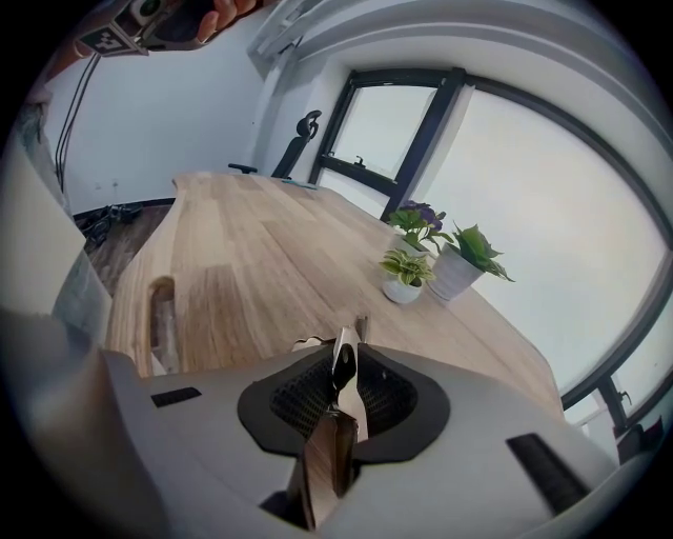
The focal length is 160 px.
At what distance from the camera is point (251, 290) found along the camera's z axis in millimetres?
164

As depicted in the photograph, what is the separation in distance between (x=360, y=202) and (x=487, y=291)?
1019 mm

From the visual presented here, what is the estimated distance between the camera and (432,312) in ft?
0.844

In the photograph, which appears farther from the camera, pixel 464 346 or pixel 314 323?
pixel 464 346

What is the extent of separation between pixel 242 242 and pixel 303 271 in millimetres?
108

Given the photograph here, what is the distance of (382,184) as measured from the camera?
96.7cm

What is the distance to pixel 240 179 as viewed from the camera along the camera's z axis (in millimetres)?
492

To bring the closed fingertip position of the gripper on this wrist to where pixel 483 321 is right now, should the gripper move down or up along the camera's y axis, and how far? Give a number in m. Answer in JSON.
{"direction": "down", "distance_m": 0.081}

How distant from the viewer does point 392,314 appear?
0.717ft

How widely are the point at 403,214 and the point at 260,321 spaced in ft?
0.933

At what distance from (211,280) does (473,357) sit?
1.287 feet

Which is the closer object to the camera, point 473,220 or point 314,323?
point 314,323

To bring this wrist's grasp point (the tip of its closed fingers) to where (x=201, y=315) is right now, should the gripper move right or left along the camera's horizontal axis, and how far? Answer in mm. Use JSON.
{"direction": "left", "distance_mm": 124}

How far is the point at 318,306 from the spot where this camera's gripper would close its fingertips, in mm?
79

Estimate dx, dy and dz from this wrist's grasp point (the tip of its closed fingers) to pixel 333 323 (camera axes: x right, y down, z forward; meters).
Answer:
(0.000, 0.010, 0.064)

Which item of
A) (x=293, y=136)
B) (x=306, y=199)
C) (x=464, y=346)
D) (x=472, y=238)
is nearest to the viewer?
(x=464, y=346)

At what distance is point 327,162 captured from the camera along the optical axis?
4.179 feet

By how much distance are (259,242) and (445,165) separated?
41.14 inches

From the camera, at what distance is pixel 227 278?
0.532 feet

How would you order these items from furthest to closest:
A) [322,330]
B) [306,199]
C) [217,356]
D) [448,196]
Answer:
1. [448,196]
2. [306,199]
3. [322,330]
4. [217,356]

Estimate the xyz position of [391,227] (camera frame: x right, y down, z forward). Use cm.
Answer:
(22.3, -17.2, 66.0)

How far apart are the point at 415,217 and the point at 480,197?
76.7cm

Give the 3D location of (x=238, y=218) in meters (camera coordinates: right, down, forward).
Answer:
(-0.201, -0.097, 0.273)

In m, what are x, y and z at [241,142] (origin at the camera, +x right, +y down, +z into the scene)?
(-1.004, -1.264, 1.200)

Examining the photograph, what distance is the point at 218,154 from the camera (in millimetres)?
1141

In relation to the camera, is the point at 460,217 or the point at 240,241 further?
the point at 460,217

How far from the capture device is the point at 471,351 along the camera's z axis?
0.207m
